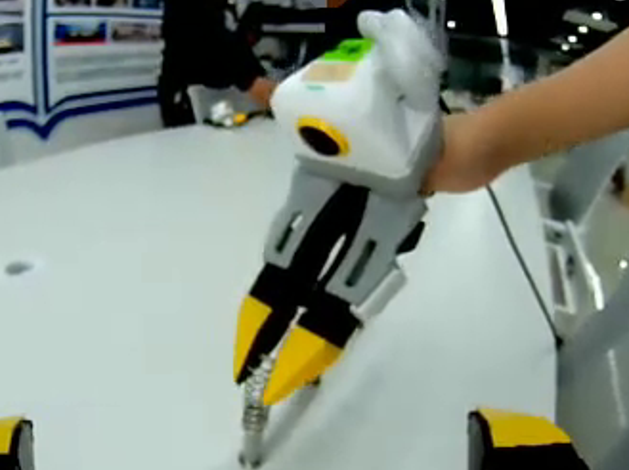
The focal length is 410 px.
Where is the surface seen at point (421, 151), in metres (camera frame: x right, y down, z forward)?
(0.052, -0.039, 0.188)

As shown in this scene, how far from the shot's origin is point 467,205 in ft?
2.63

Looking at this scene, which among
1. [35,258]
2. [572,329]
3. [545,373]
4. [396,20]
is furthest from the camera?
[572,329]

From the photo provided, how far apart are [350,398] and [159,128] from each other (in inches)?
107.52

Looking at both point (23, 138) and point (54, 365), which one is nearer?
point (54, 365)

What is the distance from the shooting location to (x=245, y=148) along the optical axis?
1.09 m

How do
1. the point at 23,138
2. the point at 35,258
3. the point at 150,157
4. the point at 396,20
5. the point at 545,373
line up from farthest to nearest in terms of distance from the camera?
the point at 23,138
the point at 150,157
the point at 35,258
the point at 545,373
the point at 396,20

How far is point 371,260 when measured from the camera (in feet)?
0.66

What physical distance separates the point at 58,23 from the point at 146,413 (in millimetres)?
2333

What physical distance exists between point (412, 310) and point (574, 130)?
269mm

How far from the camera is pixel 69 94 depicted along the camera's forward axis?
1.94 metres

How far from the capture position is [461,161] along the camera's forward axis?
219 millimetres

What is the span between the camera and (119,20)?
6.775 ft

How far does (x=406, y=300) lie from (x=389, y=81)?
32.5 centimetres

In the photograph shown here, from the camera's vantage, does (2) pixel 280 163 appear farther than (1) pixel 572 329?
Yes

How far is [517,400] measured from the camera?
315 millimetres

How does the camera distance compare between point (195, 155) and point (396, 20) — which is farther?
point (195, 155)

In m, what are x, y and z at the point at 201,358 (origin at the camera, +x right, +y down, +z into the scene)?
(-0.096, 0.109, 0.332)

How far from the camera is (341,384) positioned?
32.3cm

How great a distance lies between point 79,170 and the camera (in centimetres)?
80.9

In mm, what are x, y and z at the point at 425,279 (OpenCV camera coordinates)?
(143, 57, 503)

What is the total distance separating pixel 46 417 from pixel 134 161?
772mm

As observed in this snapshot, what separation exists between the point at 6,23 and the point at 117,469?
88.71 inches
